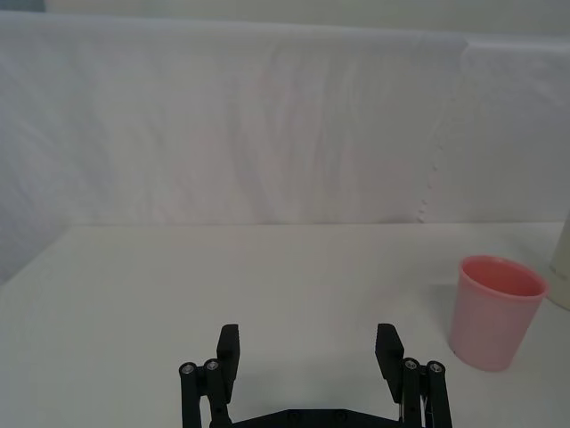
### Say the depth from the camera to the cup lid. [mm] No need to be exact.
299 mm

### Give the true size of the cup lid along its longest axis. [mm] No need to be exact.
106 mm

